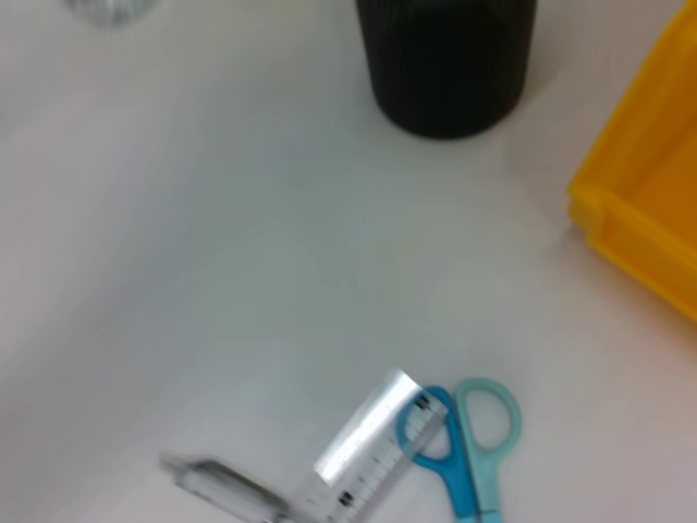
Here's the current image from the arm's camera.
Pixel (x=487, y=132) closer than 78 centimeters to the lens? Answer: Yes.
How far does pixel (x=414, y=429) sit from pixel (x=487, y=43)? Answer: Just about 16 centimeters.
Depth reading at pixel (x=487, y=43)? Answer: Close to 27 centimeters.
Estimate the distance from the camera to pixel (x=454, y=495). Answer: Looks like 27 centimeters.
